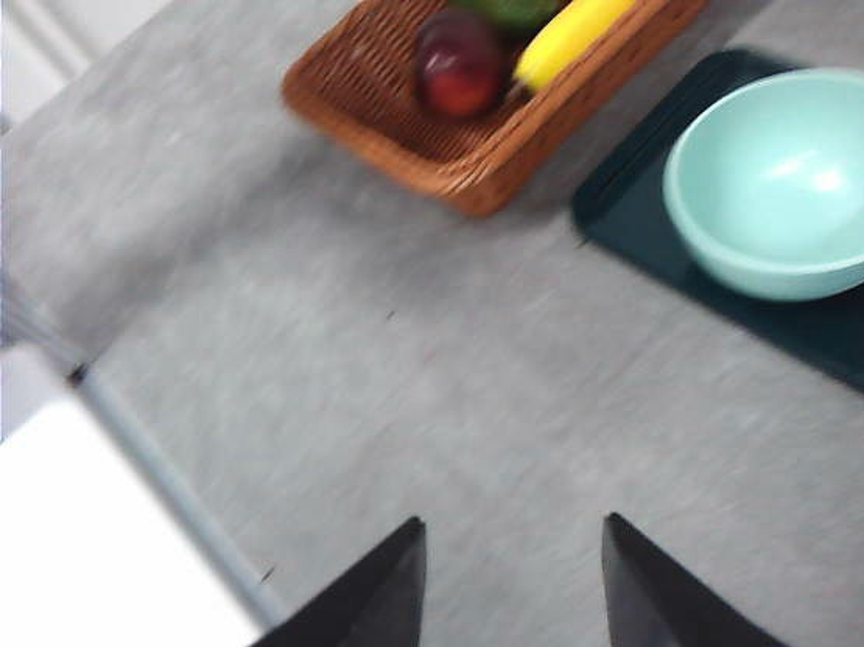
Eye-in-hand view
Gripper needs to go left or right to reach the bowl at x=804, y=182? -> From what I can see, right.
how much further forward from the gripper tips to the basket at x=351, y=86
(in mm) -> 422mm or so.
If the end effector should aim straight at the basket, what in-plane move is needed (mm)? -> Shift it 110mm to the left and 80mm up.
Ignoring left-right and up-down, how far ahead of the fingers along the tool axis is the bowl (mm)? -> Approx. 288mm.
